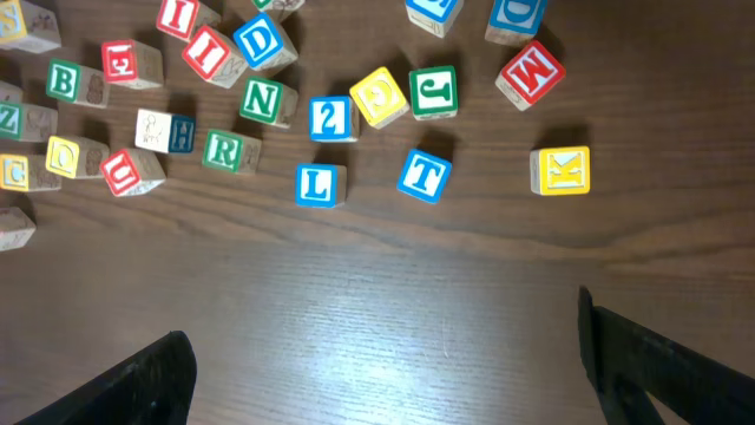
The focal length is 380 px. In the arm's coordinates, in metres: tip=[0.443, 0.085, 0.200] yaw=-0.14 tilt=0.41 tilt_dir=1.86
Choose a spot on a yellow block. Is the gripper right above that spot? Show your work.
Yellow block: pixel (375, 92)
Going straight down, the gripper lands at: (422, 239)
Error right in the image: about -0.030 m
Error up in the image: about 0.106 m
Image right, in the arm's axes = (cos(yaw), sin(yaw)) = (cos(-0.14), sin(-0.14)) = (0.990, -0.140)
Image up, in the arm's axes = (-sin(yaw), cos(yaw)) = (0.140, 0.990)
Move = error right * image right + error up * image up = -0.030 * (0.990, -0.140) + 0.106 * (0.140, 0.990) = (-0.015, 0.109) m
New position = tip + move = (0.443, 0.085) + (-0.015, 0.109) = (0.428, 0.194) m
Distance to move = sqrt((-0.015)^2 + 0.109^2) = 0.110 m
Lined up (within 0.02 m)? 0.110 >= 0.02, so no
